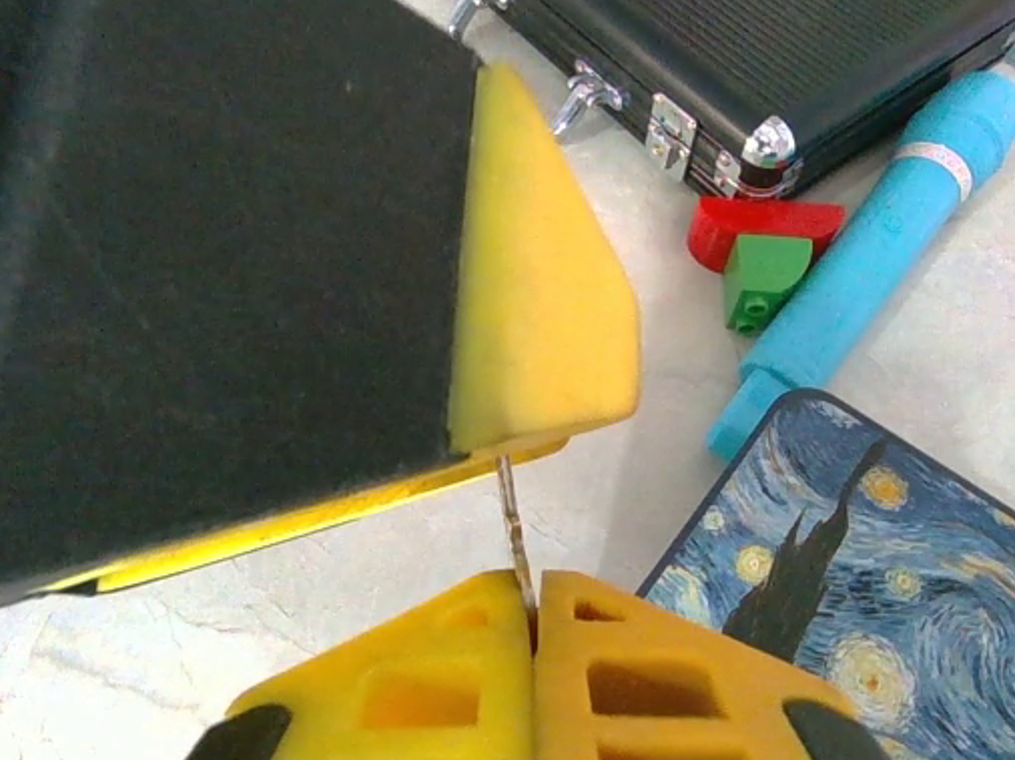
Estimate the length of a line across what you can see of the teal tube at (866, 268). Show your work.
True size ≈ 3.3 cm
Endpoints: (833, 242), (896, 292)
Size in the image = √((896 - 833)² + (292 - 242)²) = 80 px
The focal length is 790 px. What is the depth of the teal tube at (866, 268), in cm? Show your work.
Distance = focal length · true size / size in the image = 790 · 3.3 / 80 = 32.6 cm
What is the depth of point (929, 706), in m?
0.20
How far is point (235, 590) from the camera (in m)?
0.29
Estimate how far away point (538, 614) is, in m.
0.08
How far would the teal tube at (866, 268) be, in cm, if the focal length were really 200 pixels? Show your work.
Distance = focal length · true size / size in the image = 200 · 3.3 / 80 = 8.2 cm
